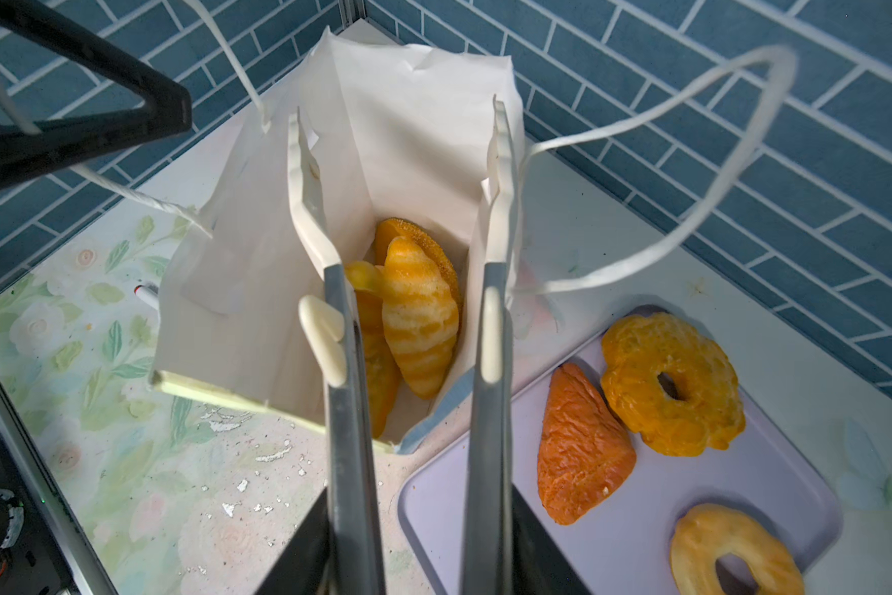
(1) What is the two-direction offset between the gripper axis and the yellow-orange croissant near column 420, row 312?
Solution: Right 0.9 centimeters, then down 3.8 centimeters
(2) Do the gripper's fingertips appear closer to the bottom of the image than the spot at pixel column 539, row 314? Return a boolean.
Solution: True
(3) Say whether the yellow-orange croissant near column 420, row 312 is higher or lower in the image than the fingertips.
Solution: Higher
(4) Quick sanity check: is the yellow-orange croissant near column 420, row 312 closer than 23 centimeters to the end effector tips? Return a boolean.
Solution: True
